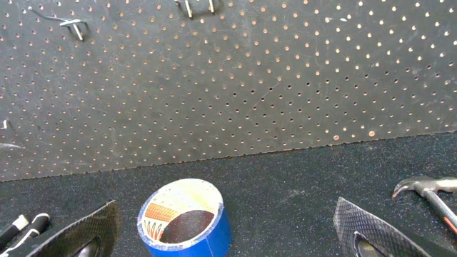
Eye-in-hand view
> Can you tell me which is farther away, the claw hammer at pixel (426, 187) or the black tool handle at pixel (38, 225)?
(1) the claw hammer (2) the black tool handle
(2)
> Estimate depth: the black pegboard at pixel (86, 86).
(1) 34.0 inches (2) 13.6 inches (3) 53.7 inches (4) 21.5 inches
(2)
